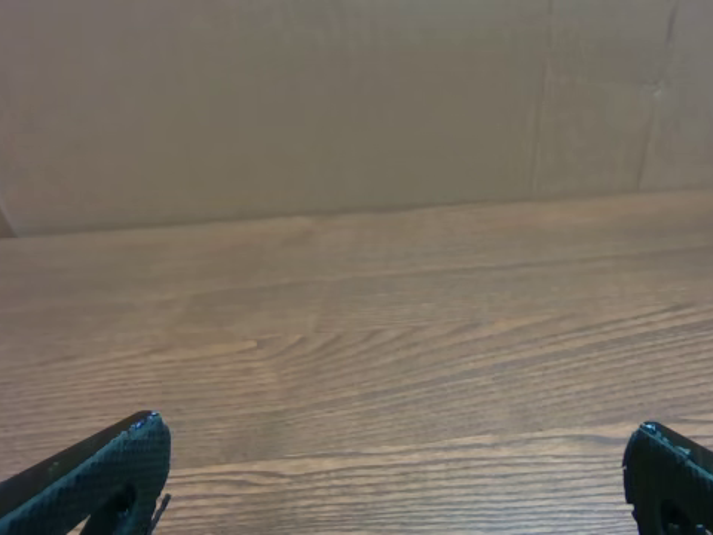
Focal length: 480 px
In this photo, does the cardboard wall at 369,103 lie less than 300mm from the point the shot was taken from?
no
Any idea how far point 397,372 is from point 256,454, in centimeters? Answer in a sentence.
In the real scene, point 397,372 and point 256,454 are separated by 11.3cm, point to point.
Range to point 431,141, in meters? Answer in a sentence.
Relative to the camera, point 431,141 sits at a depth of 0.578m.
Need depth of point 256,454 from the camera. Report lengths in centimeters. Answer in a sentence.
Measured from the camera, point 256,454 is 30.6cm away.
